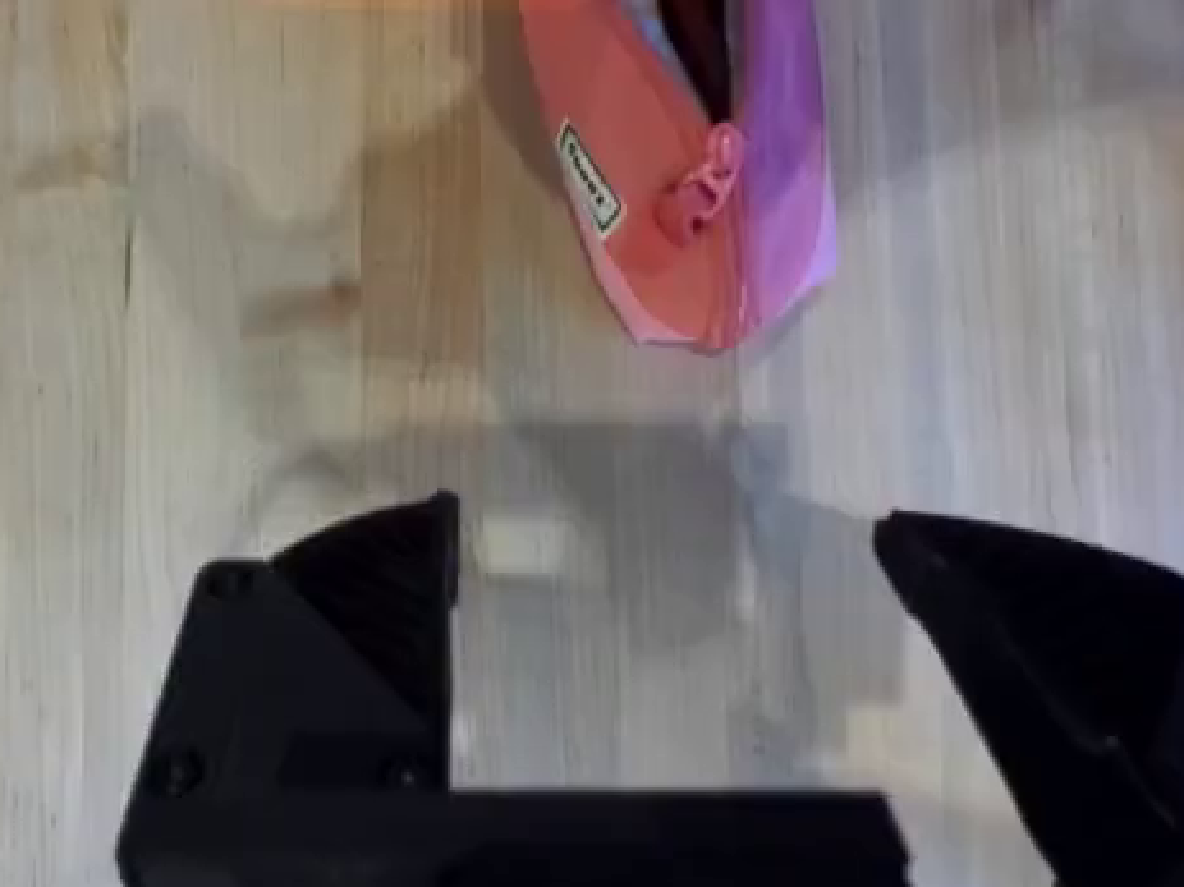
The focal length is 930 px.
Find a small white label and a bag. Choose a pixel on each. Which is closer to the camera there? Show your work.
Small white label: at (589, 190), depth ≈ 30.3 cm
Bag: at (676, 77), depth ≈ 24.6 cm
Comparison: 24.6 < 30.3
Closer to the camera: bag
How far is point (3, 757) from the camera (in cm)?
34.8
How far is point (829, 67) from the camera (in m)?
0.339
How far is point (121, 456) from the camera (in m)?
0.352
